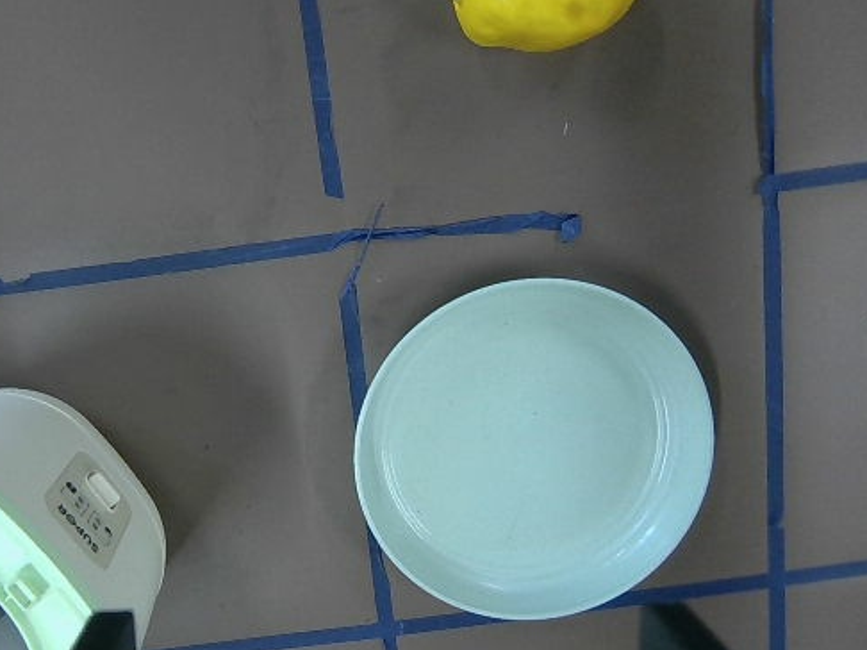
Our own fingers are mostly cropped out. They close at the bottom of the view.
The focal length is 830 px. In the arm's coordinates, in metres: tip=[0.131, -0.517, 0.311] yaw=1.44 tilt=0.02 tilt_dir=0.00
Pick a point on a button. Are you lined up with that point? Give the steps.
Button: pixel (100, 486)
Spot straight below the gripper: (342, 356)
Offset right in the picture ~ -0.117 m
Offset up in the picture ~ -0.046 m
Picture right, in the arm's axes = (cos(yaw), sin(yaw)) = (cos(1.44), sin(1.44)) = (0.130, 0.991)
Picture up, in the arm's axes = (-sin(yaw), cos(yaw)) = (-0.991, 0.130)
Move = offset right * picture right + offset up * picture up = -0.117 * (0.130, 0.991) + (-0.046) * (-0.991, 0.130) = (0.030, -0.122) m
Goal = tip + move = (0.131, -0.517) + (0.030, -0.122) = (0.161, -0.639) m
Distance to move = sqrt(0.030**2 + (-0.122)**2) = 0.126 m
Lined up (within 0.02 m)? 0.126 >= 0.02, so no
